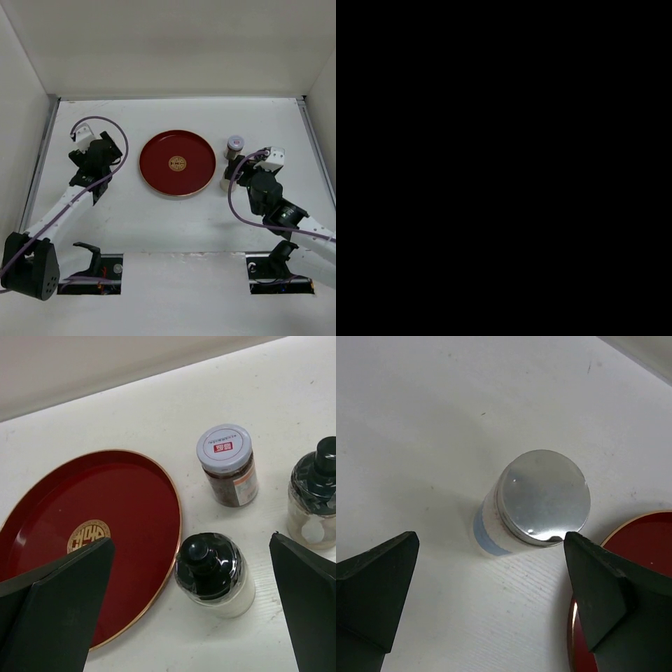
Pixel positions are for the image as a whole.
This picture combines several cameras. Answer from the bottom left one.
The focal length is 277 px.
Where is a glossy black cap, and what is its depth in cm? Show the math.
Pixel: (213, 573)
Edges: (184, 588), (231, 541)
Span in pixels = √((231 − 184)² + (588 − 541)²) = 66 px
Physical span ≈ 5.5 cm
Distance = focal length × physical span ÷ span in pixels = 277 × 5.5 ÷ 66 = 23.1 cm
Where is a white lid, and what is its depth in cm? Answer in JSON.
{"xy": [225, 465], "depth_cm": 29.2}
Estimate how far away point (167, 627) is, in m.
0.318
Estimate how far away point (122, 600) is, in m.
0.342
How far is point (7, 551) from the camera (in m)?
0.420
